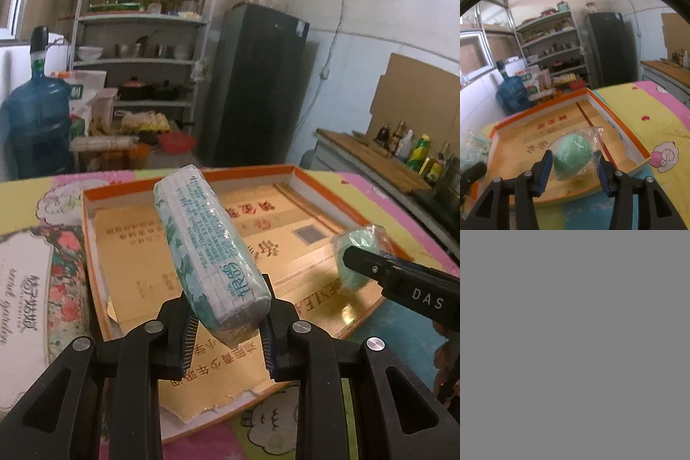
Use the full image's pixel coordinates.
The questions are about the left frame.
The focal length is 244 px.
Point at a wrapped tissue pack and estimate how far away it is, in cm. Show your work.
Location: (208, 248)
Opposite edges: (177, 275), (242, 240)
Size in the image = √((242 - 177)² + (275 - 240)²) = 74 px
True size ≈ 2.8 cm
Depth = focal length × true size / size in the image = 244 × 2.8 / 74 = 9.2 cm
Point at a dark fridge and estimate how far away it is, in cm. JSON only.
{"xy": [259, 81], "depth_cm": 164.5}
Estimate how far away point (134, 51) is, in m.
1.418
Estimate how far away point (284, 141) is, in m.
2.127
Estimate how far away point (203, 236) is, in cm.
9.4
